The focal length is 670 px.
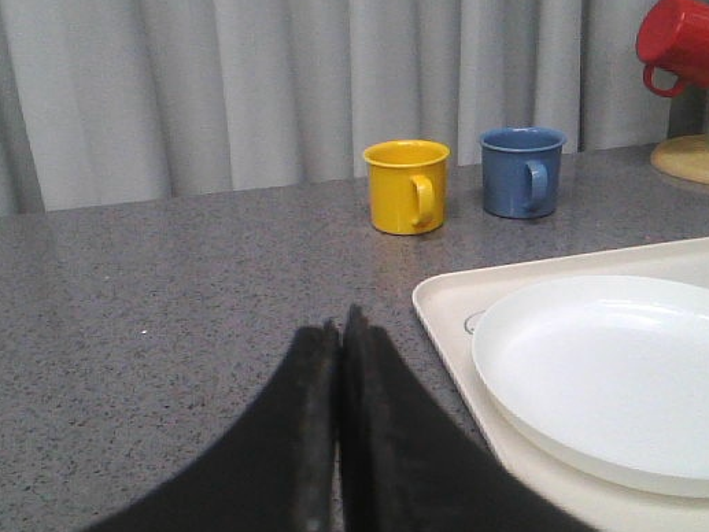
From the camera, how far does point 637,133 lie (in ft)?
2.690

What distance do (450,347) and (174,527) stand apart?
1.252ft

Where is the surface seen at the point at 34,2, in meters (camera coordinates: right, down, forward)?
(-0.307, -0.253, 0.631)

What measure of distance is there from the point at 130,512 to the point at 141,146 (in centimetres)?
69.4

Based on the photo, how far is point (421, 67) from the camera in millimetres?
755

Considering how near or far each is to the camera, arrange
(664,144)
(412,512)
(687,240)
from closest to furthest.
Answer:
(412,512)
(687,240)
(664,144)

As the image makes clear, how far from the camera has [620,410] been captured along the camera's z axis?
370 mm

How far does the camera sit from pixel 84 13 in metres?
0.644

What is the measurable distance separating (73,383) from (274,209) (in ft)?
1.032

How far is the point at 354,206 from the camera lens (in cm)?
69.0

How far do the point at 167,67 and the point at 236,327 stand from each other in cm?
35.7

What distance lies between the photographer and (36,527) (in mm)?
321

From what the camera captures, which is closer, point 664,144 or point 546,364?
point 546,364

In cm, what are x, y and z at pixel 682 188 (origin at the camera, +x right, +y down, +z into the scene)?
(32.8, -7.8, 68.0)

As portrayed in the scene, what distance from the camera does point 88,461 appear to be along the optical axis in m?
0.360

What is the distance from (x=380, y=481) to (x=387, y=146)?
573 millimetres

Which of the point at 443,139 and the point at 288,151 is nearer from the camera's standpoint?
the point at 288,151

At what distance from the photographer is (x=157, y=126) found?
2.346 feet

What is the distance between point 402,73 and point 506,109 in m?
0.134

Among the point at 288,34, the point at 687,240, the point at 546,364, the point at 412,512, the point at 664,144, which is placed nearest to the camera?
the point at 412,512

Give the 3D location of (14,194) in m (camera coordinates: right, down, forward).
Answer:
(-0.368, -0.078, 0.723)

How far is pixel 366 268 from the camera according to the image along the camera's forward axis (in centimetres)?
55.3

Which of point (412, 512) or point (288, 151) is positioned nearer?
point (412, 512)
